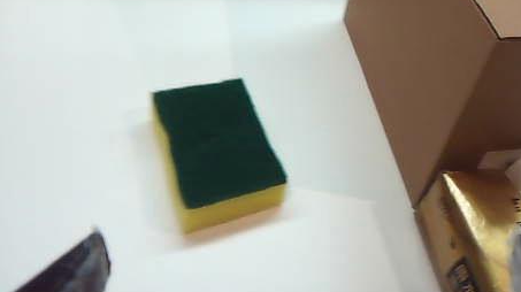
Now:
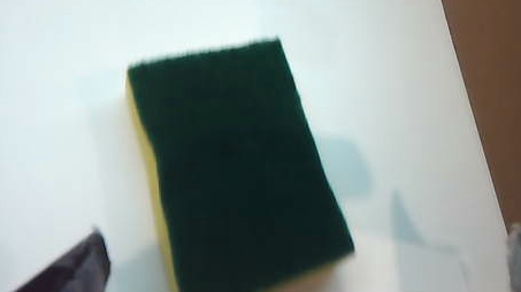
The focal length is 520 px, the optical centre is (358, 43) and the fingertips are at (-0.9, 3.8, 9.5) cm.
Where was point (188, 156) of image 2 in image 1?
[185, 133]
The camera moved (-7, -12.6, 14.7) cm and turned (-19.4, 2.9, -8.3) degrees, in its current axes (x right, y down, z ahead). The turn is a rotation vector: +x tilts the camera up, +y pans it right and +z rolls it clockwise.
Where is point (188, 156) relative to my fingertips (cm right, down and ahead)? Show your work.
Same point in image 1: (185, 133)
Lens distortion: small
With the camera's turn undone = (185, 133) rotated by (19.4, -2.9, 8.3) degrees = (155, -73)
Disparity in y = -73 - 156 = -229 px
Pixels from centre = -73 - 43 = -116 px
Depth = (focal length * move down - pixels from centre * move ahead) / disparity = (520 * (-12.6) - (-116) * 14.7) / (-229) = (-6552 - (-1705.2)) / (-229) = -4846.8 / (-229) = 21.2 cm
Right of the camera = (x - centre x) * depth / focal length = (188 - 358) * 21.2 / 520 = -6.9 cm
Down from the camera = (y - centre y) * depth / focal length = (156 - 43) * 21.2 / 520 = 4.6 cm
From the fingertips = (right, down, depth) - fingertips = (-6.9, 4.6, 21.2) - (-0.9, 3.8, 9.5) = (-6.0, 0.8, 11.7) cm
Between the fingers? no
